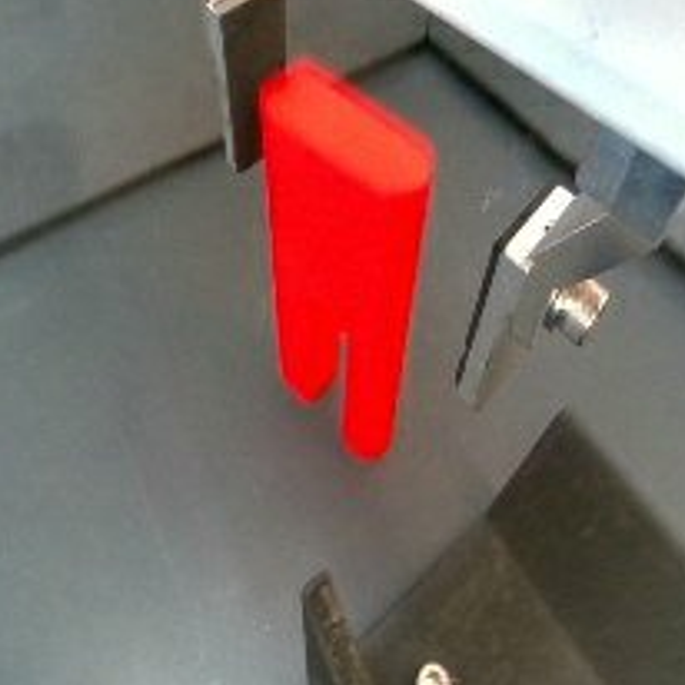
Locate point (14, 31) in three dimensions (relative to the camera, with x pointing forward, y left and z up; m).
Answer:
(0.242, 0.157, 0.112)

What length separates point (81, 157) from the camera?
10.22 inches

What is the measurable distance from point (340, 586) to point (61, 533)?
0.10 metres

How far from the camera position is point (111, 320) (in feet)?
0.77

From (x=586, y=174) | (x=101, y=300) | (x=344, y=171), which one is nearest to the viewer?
(x=586, y=174)

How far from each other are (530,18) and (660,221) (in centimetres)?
3.6

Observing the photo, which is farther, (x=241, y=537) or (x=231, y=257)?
(x=231, y=257)

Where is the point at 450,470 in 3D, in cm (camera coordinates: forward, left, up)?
(20.6, -4.2, -3.8)

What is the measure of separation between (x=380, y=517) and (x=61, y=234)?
0.637 feet

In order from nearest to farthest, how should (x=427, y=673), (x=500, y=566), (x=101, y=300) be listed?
(x=427, y=673) < (x=500, y=566) < (x=101, y=300)

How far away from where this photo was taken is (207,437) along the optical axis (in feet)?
0.69

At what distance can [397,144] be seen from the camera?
139 millimetres

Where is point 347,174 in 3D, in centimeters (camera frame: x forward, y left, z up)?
(13.6, -0.1, 3.3)

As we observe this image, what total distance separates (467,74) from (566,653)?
0.26 metres

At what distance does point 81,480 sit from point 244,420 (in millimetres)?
65

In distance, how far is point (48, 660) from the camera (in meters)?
0.17

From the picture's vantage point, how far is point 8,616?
0.568 feet

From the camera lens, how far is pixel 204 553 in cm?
18.7

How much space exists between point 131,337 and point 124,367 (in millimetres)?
12

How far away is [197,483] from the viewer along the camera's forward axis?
199 millimetres

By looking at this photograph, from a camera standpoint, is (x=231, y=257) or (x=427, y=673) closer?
(x=427, y=673)

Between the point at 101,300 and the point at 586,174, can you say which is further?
the point at 101,300

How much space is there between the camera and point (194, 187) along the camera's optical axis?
28.1 cm
